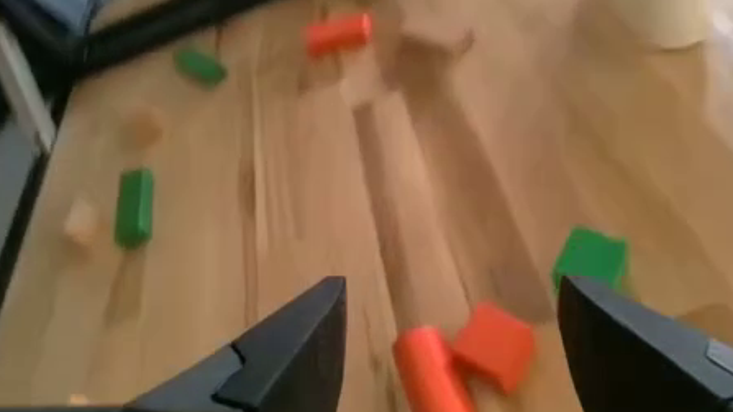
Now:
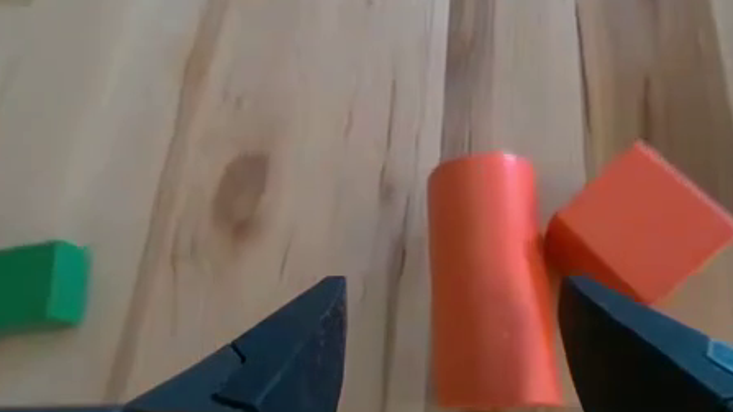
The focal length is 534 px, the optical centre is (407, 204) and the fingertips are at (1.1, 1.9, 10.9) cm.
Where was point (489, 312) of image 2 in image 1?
[436, 405]
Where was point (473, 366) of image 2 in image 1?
out of view
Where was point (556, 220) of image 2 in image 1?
[455, 352]
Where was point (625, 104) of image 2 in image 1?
[485, 287]
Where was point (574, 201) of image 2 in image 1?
[460, 341]
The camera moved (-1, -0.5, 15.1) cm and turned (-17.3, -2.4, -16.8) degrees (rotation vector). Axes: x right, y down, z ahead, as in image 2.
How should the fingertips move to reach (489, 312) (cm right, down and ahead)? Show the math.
In image 1: (436, 405)
Lens distortion: small
Corrected for the turn = (436, 405) rotated by (17.3, 2.4, 16.8) degrees = (423, 240)
Shift in y = 240 - 312 = -72 px
Pixels from centre = 240 - 204 = 36 px
Depth = (focal length * move down - pixels from centre * move ahead) / shift = (534 * (-0.5) - 36 * 15.1) / (-72) = (-267 - 543.6) / (-72) = -810.6 / (-72) = 11.3 cm
Right of the camera = (x - centre x) * depth / focal length = (489 - 407) * 11.3 / 534 = 1.7 cm
Down from the camera = (y - centre y) * depth / focal length = (312 - 204) * 11.3 / 534 = 2.3 cm
From the fingertips = (right, down, depth) - fingertips = (1.7, 2.3, 11.3) - (1.1, 1.9, 10.9) = (0.6, 0.4, 0.4) cm
If I closed now, would that point be between the fingertips? yes
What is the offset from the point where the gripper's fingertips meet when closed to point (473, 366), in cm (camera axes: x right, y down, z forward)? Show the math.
In image 1: out of view, so can't triangulate
Depth by eye ~ 11.8 cm
Right of the camera = (x - centre x) * depth / focal length = (473 - 407) * 11.8 / 534 = 1.5 cm
Down from the camera = (y - centre y) * depth / focal length = (366 - 204) * 11.8 / 534 = 3.6 cm
From the fingertips = (right, down, depth) - fingertips = (1.5, 3.6, 11.8) - (1.1, 1.9, 10.9) = (0.4, 1.7, 0.9) cm
If I closed now, would that point be between the fingertips? no
